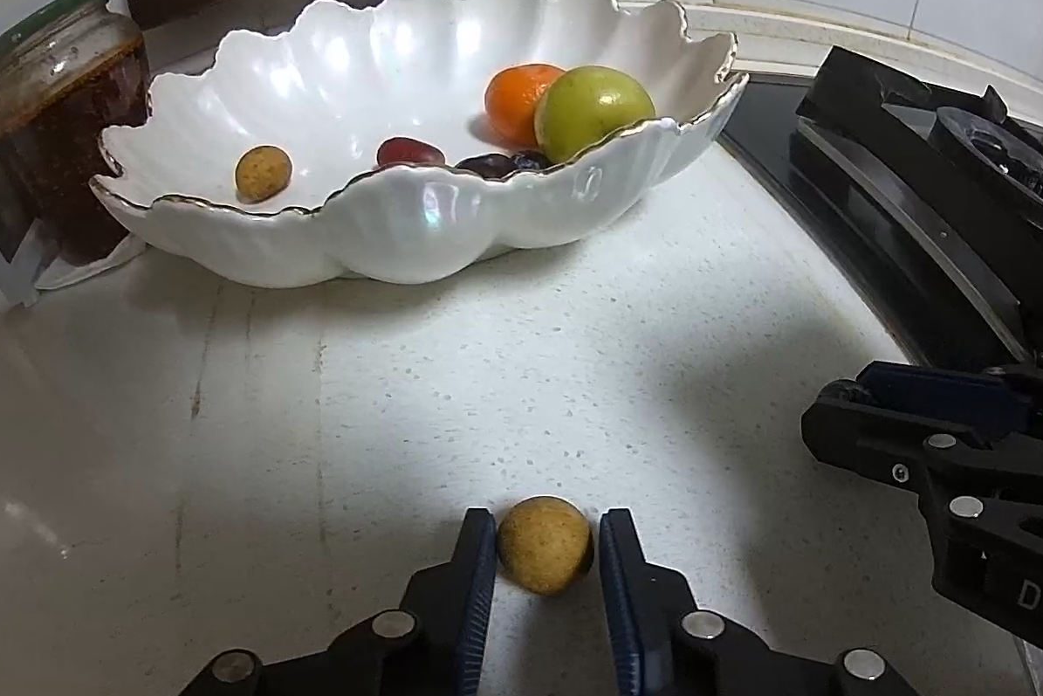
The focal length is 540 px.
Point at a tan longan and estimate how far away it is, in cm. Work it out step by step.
Pixel: (545, 556)
Opposite edges: (545, 496), (545, 596)
Span in pixels = 596 - 496 = 100 px
Physical span ≈ 2.3 cm
Distance from the camera = focal length × physical span / span in pixels = 540 × 2.3 / 100 = 12.4 cm
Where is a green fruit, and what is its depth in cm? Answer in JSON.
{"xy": [597, 109], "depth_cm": 17.8}
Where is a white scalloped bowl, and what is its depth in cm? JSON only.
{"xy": [414, 179], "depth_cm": 10.8}
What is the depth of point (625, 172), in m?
0.140
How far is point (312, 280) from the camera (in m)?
0.153
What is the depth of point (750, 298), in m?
0.188
